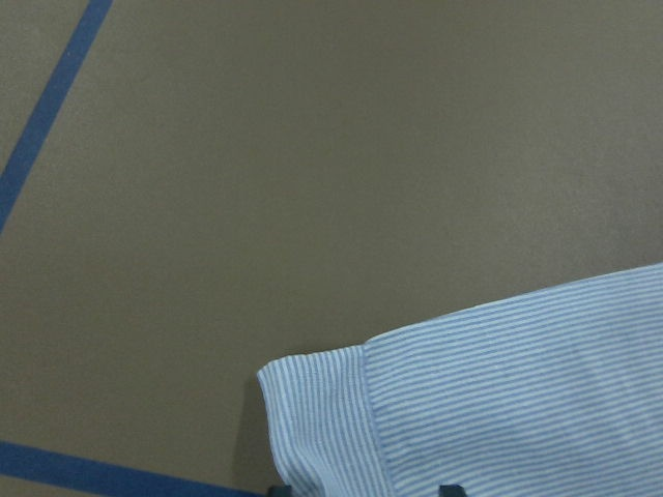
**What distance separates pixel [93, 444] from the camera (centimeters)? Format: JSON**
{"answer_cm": 16.4}

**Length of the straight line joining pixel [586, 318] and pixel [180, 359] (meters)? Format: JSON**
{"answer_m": 0.165}

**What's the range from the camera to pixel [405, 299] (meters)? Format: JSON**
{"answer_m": 0.197}

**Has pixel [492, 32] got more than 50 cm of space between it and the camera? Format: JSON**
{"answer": false}

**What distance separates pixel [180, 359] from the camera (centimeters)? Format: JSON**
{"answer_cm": 17.8}

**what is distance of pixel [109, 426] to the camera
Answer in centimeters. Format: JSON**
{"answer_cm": 16.7}

